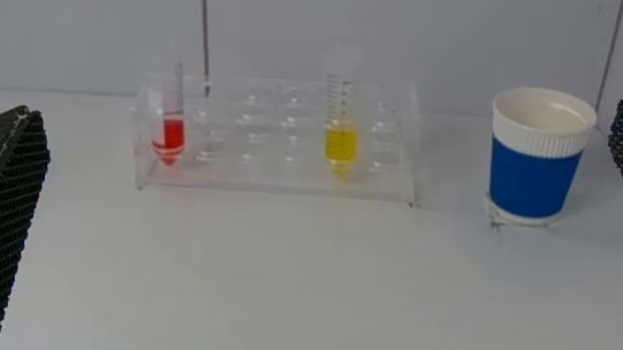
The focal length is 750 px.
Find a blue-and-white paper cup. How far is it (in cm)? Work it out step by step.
Pixel: (545, 120)
Edge pixels: (538, 225), (545, 88)
Size in pixels = sqrt((545 - 538)**2 + (225 - 88)**2) = 137 px
True size ~ 10.9 cm
Distance from the camera = focal length * true size / size in pixels = 750 * 10.9 / 137 = 59.7 cm
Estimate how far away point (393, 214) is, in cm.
60.8
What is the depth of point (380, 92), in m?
0.733
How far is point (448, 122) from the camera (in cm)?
75.0
